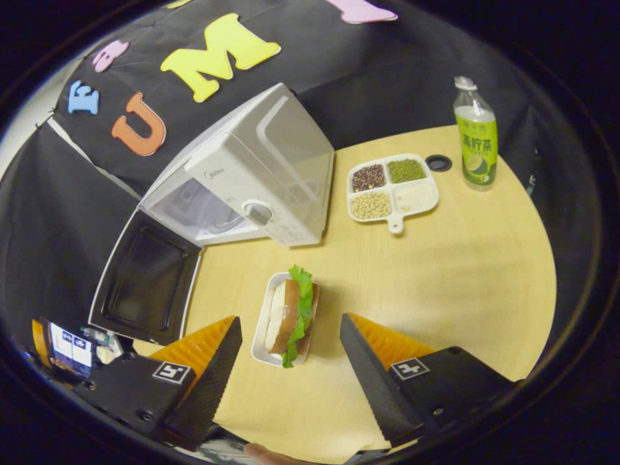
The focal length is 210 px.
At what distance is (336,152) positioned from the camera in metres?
0.533

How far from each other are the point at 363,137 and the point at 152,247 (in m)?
0.678

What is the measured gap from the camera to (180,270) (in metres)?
0.472

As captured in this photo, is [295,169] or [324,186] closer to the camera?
[295,169]

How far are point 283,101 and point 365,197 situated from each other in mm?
260

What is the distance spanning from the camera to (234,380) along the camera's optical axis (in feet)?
0.839

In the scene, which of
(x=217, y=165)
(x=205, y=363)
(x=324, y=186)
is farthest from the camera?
(x=324, y=186)

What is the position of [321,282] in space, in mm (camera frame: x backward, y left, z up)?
(-317, -20, -89)

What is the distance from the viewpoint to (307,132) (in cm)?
37.2

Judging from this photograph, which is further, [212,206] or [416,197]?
[212,206]

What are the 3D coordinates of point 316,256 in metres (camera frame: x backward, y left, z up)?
(-0.353, -0.012, -0.046)

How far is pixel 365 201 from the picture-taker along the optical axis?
13.91 inches

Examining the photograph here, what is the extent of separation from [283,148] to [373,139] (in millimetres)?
373

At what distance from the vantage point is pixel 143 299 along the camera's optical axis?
34.1 centimetres

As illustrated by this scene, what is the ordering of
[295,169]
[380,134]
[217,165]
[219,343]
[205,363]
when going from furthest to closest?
[380,134] > [295,169] > [217,165] > [219,343] > [205,363]

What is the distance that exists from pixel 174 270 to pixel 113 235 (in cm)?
90.2

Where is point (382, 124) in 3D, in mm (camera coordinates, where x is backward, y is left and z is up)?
(-483, -216, 340)

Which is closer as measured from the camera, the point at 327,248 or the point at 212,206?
the point at 327,248

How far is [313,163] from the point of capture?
0.360 m

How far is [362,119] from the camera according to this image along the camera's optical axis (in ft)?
1.571

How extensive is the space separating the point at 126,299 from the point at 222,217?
34.9cm

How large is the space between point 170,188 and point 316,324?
359 mm

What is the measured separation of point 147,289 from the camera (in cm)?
36.5
